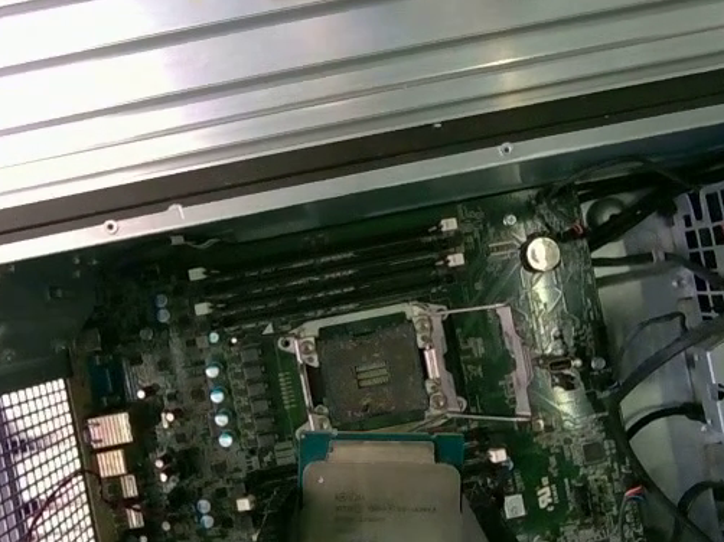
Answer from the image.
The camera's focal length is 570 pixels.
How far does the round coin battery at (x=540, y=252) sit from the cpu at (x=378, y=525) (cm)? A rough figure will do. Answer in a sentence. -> The distance is about 23 cm.
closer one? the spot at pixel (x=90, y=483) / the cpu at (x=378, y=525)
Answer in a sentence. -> The cpu at (x=378, y=525) is nearer the lens.
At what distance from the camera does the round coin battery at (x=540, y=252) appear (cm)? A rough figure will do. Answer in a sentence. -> It's 34 cm away.
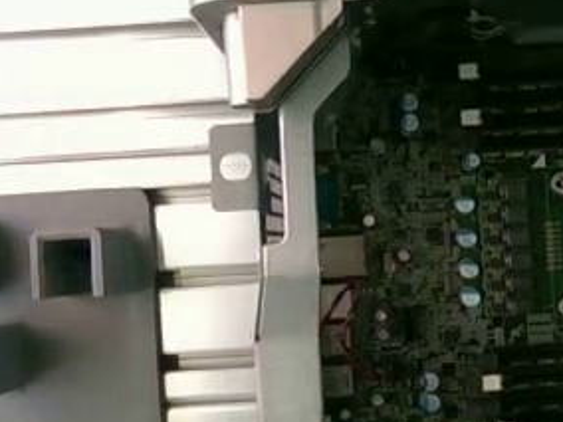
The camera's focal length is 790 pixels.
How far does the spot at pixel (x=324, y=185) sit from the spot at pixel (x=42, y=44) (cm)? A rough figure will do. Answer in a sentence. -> The distance is about 16 cm.
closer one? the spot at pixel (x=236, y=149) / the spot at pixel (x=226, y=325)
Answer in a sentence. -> The spot at pixel (x=236, y=149) is nearer the lens.
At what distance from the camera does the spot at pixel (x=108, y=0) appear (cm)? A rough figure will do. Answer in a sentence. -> It's 39 cm away.
